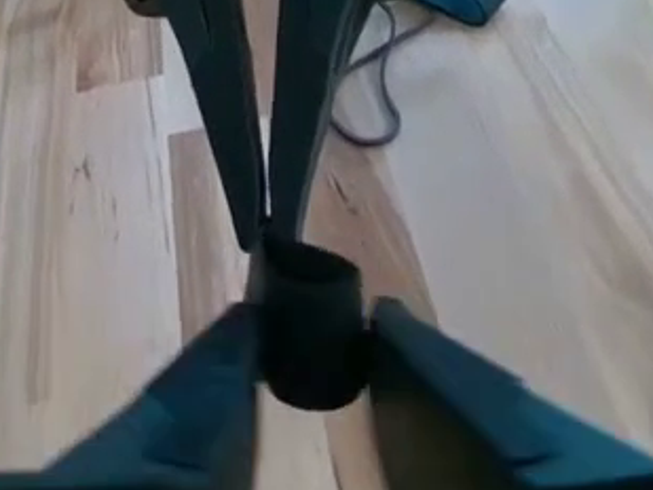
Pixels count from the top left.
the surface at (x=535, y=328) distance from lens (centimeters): 23.5
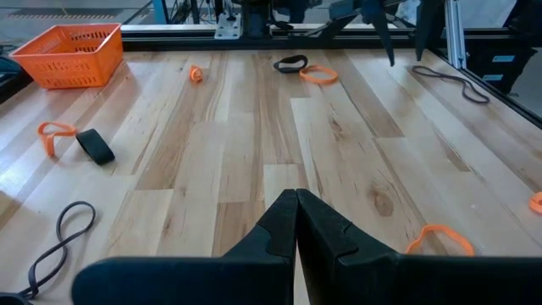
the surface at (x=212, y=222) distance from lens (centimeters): 23.7
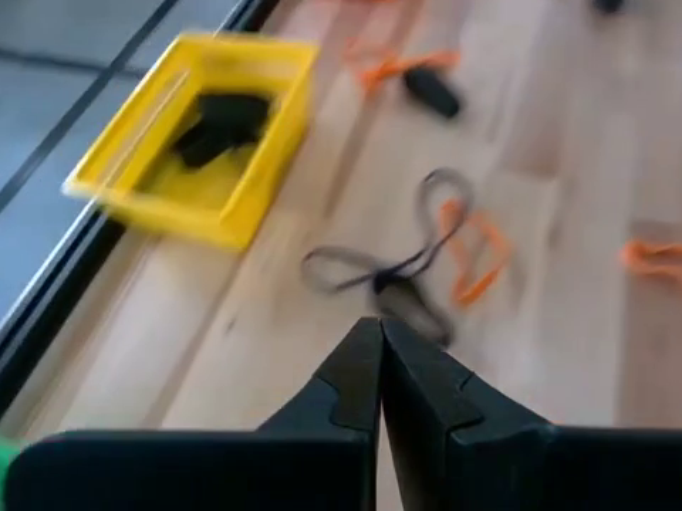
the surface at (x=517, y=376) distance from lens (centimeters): 23.9
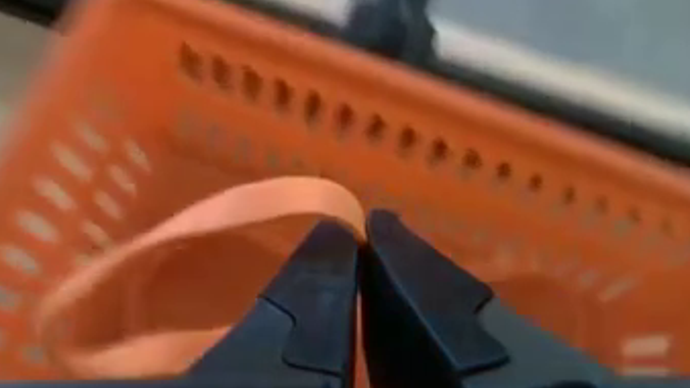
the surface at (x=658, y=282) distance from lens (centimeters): 16.0
